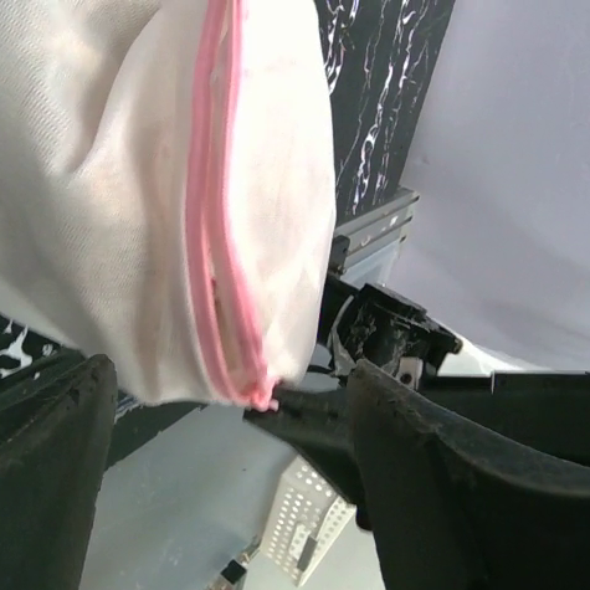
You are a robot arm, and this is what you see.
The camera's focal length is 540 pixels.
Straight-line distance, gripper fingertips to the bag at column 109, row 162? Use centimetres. 6.3 cm.
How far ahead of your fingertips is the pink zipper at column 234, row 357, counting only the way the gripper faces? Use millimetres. About 7 mm, forward only.
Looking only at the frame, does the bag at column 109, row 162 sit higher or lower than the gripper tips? In the frame, the bag at column 109, row 162 appears higher than the gripper tips.
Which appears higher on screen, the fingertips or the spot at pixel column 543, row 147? The spot at pixel column 543, row 147 is higher in the picture.
